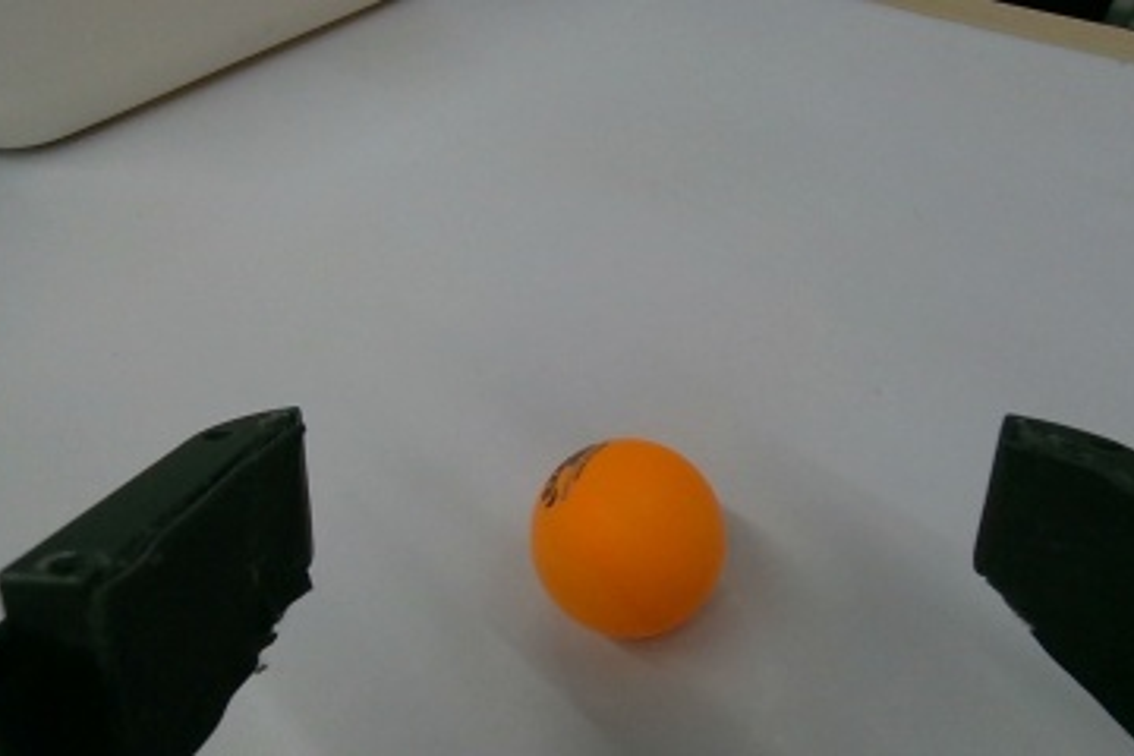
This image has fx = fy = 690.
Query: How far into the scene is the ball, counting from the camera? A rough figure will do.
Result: Approximately 13cm.
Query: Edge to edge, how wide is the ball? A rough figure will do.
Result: Just about 4cm.
